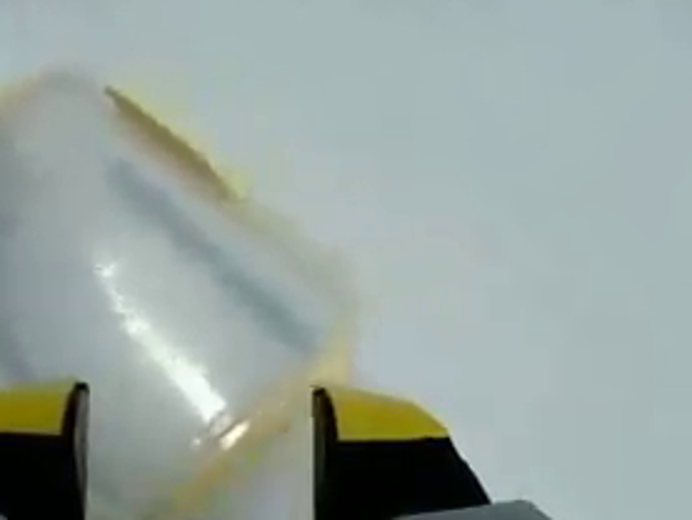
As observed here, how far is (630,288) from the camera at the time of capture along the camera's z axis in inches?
9.51

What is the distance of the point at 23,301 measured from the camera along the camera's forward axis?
214 mm

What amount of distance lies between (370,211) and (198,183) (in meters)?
0.086

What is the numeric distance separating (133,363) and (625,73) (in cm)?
34.5

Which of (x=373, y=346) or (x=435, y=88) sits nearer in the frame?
(x=373, y=346)

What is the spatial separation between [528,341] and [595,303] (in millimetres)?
43

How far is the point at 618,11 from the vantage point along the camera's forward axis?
1.150ft

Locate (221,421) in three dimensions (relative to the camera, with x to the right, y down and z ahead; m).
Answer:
(-0.046, 0.065, 0.202)

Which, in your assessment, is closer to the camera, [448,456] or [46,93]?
[448,456]

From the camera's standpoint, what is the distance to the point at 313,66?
11.70 inches

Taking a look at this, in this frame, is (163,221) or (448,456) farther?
(163,221)

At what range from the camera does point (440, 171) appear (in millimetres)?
267

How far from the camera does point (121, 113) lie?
0.271 m

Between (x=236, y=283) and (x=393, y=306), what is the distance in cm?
6.9

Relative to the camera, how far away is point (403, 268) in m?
0.240

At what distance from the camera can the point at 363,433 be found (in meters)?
0.096

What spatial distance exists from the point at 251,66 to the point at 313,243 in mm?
125

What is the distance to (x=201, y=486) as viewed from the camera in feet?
0.621

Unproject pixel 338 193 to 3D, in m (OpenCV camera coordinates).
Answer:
(-0.003, -0.032, 0.256)

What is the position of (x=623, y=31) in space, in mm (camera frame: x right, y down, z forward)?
(223, -152, 339)

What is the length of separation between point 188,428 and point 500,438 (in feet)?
0.414

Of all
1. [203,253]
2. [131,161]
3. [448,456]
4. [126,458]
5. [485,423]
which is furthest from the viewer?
[131,161]

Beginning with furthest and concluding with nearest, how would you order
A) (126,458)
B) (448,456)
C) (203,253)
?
(203,253)
(126,458)
(448,456)
